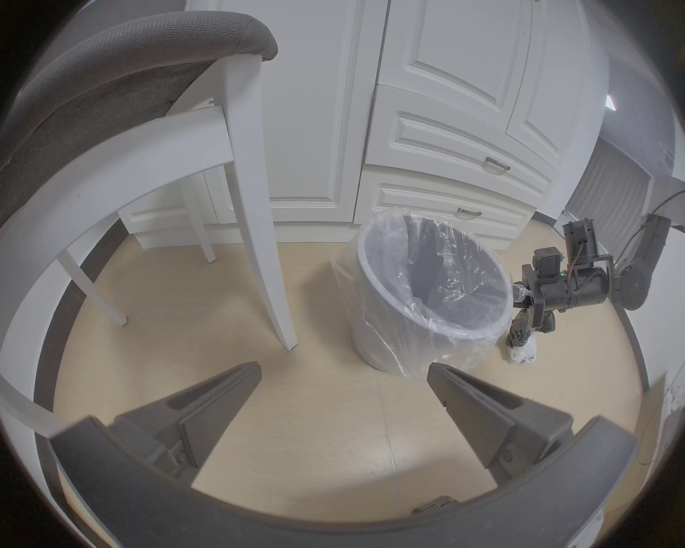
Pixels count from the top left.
Which of pixel (216, 210) and pixel (494, 229) is the camera farther from? -> Pixel (494, 229) is farther.
Which of pixel (323, 311) and pixel (271, 417) is the camera farther from? -> Pixel (323, 311) is farther.
Which of pixel (363, 123) and pixel (511, 263) is the camera farther from? -> Pixel (511, 263) is farther.
I want to know how far pixel (375, 121) is from the camera. Roughly is fine. -> Around 0.33 m.
Pixel (375, 121) is how far from pixel (323, 311)? Roughly is fine. -> Best guess: 0.45 m.
